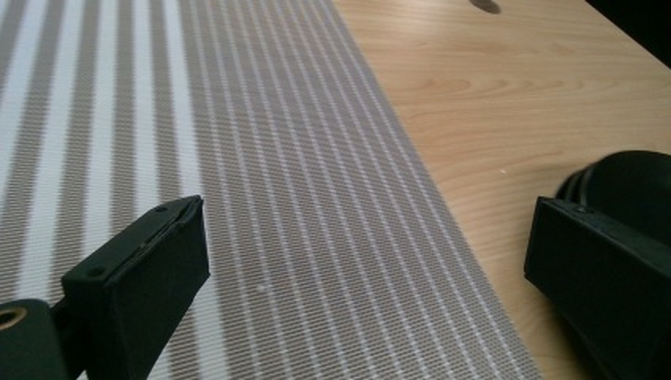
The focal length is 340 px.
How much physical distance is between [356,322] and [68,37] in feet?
0.880

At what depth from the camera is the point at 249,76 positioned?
258 mm

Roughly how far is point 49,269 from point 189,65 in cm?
16.1

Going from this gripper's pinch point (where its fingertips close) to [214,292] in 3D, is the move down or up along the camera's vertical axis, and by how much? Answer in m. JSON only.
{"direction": "down", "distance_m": 0.041}

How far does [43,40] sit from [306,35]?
191 mm

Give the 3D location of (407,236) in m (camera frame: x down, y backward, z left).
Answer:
(0.028, -0.210, -0.044)

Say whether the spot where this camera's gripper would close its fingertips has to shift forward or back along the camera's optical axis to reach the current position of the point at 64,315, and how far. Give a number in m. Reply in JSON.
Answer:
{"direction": "back", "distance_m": 0.056}

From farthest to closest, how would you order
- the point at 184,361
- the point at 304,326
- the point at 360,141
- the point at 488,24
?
the point at 488,24 > the point at 360,141 > the point at 304,326 > the point at 184,361

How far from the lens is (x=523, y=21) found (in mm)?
458

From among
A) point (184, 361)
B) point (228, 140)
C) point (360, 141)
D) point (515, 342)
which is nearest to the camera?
point (184, 361)

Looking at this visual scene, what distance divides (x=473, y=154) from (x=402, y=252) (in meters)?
0.118

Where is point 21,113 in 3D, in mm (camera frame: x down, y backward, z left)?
(-44, -193, 178)

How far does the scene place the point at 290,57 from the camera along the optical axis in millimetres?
285

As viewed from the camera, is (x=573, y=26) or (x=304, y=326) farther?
(x=573, y=26)

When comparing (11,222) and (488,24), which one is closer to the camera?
(11,222)

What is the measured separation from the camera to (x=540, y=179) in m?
0.274

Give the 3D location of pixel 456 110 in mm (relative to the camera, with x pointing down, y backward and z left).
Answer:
(-70, -301, -106)

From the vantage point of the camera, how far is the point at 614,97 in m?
0.393

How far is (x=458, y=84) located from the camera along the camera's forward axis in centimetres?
32.5

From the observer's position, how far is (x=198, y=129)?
0.218 meters

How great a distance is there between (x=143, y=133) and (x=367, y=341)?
0.572 ft

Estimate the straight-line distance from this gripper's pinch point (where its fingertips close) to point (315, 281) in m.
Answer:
0.079

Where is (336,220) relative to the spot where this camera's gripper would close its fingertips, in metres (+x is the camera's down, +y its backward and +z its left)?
(0.011, -0.090, 0.009)

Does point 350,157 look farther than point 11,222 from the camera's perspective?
Yes

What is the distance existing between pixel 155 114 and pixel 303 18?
0.180 m

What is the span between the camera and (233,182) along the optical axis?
7.93 inches

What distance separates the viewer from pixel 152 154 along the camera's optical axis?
0.199 metres
